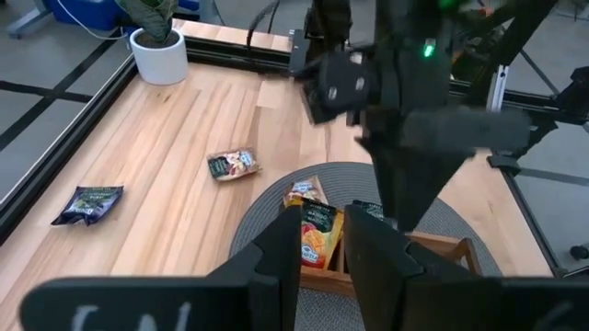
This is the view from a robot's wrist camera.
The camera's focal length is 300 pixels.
### From where the camera is, is the point at (x=48, y=298) the more distant one compared to the point at (x=347, y=73)?
No

### From where the camera is, is the point at (x=148, y=103) the more distant one compared to the point at (x=98, y=299)?
Yes

### From where the camera is, is the point at (x=175, y=87) the more distant one compared to the point at (x=431, y=60)?
Yes

